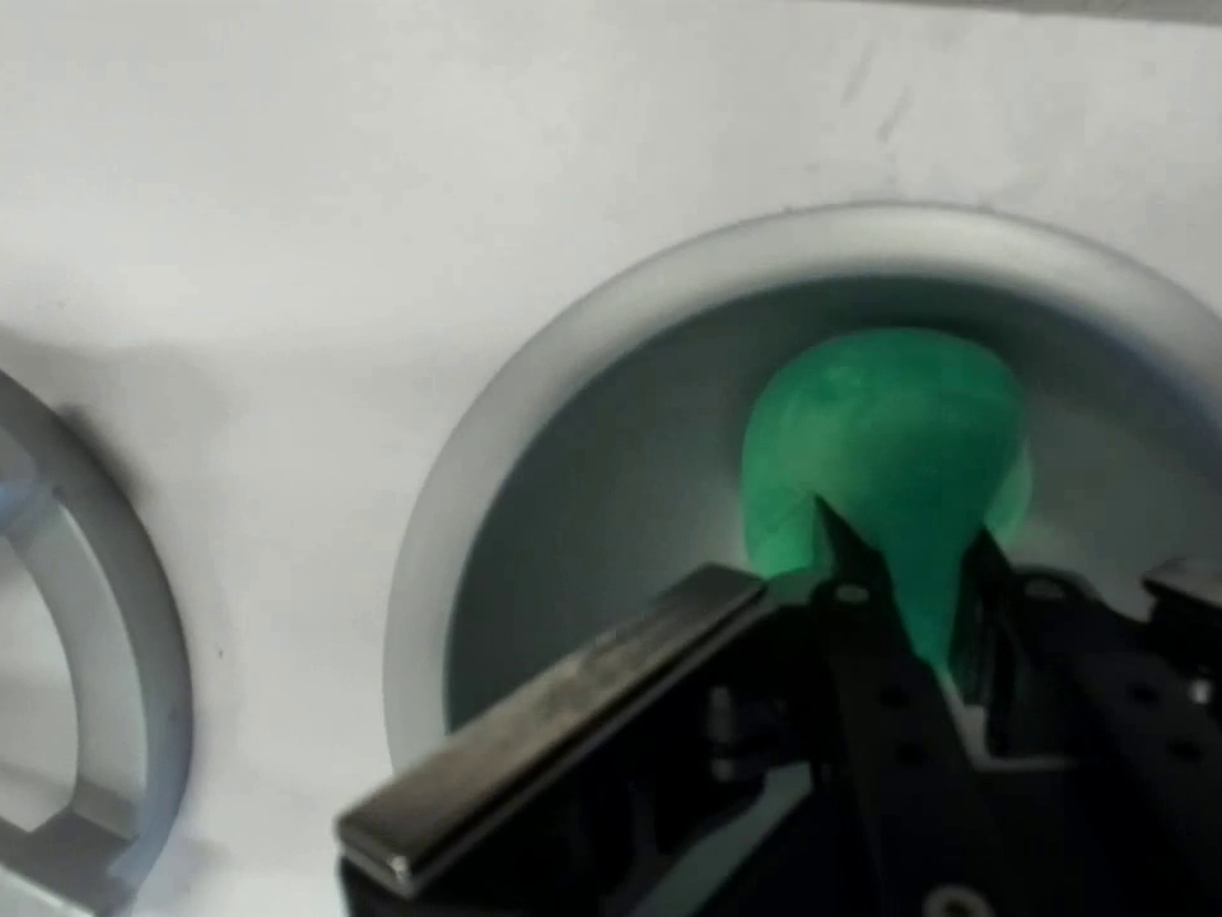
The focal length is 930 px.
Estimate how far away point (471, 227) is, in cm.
16.2
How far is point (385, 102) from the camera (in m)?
0.159
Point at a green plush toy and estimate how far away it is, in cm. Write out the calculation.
Pixel: (887, 422)
Edges: (757, 400), (1012, 534)
Span in pixels = sqrt((1012 - 757)**2 + (534 - 400)**2) = 288 px
True span ~ 4.8 cm
Distance = focal length * true span / span in pixels = 930 * 4.8 / 288 = 15.5 cm
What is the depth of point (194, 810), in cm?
18.4
